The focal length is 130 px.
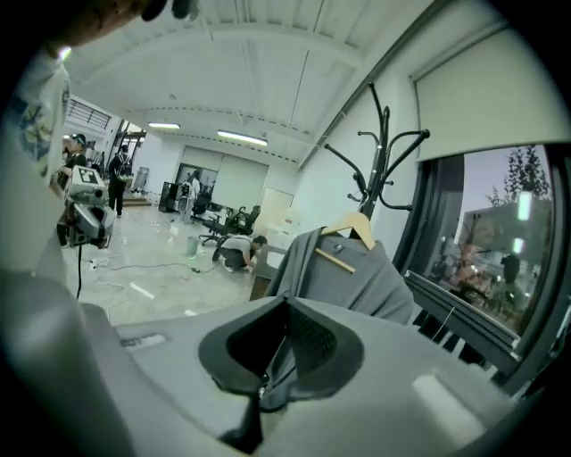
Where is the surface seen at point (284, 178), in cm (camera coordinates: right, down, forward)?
(-7.9, -169.4, 439.1)

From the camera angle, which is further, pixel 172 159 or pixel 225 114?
pixel 172 159

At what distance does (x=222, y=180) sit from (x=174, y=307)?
14.049 ft

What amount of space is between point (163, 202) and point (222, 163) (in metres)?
2.517

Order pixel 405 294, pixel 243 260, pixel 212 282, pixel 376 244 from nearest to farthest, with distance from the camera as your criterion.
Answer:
1. pixel 405 294
2. pixel 376 244
3. pixel 212 282
4. pixel 243 260

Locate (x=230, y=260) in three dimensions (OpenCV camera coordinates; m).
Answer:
(-0.937, 0.538, 2.134)

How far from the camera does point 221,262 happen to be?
7.601 feet

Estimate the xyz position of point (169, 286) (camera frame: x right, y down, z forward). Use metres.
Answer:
(-1.410, 0.712, 1.253)

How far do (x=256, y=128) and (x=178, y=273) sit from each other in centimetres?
307.5

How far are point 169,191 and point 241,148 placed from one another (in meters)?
2.935

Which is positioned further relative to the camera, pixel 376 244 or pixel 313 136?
pixel 313 136

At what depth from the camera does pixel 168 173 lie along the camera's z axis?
3813 mm

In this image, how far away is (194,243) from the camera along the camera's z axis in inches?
86.50

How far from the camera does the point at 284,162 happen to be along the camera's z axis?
14.160 feet

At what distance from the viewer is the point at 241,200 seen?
443.9 cm

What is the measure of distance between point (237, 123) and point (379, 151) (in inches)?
128.25

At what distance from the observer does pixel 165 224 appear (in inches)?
113.10

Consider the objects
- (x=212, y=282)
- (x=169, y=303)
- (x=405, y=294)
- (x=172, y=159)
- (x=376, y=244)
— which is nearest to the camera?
(x=405, y=294)

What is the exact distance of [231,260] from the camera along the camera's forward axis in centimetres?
213.3

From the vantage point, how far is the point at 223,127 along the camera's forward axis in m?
2.911

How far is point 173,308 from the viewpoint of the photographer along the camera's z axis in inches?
39.95

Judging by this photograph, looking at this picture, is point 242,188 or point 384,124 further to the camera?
point 242,188

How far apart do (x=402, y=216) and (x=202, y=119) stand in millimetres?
4010
